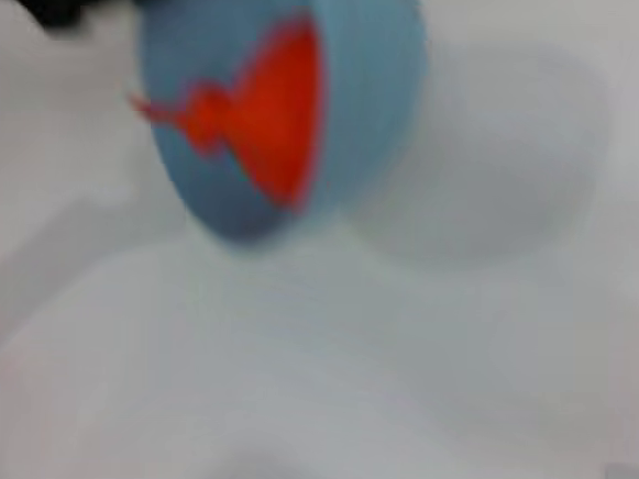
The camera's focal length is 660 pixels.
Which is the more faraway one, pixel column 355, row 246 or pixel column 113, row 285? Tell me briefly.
Probably pixel column 113, row 285.
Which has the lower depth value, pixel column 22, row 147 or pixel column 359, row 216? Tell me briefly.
Pixel column 359, row 216 is nearer.
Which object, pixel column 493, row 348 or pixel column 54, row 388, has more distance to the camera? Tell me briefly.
pixel column 54, row 388
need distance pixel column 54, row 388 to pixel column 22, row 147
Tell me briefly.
That's roughly 0.203m.
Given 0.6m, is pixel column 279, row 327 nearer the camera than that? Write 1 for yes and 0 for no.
1
